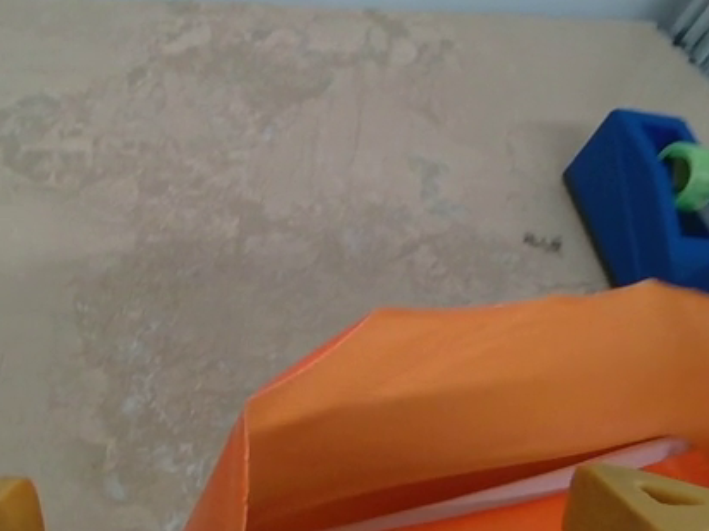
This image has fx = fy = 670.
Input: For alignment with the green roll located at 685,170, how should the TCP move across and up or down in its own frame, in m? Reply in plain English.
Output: Shift 0.241 meters to the right and 0.062 meters down.
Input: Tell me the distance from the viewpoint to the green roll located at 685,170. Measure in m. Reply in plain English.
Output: About 0.414 meters from the camera.
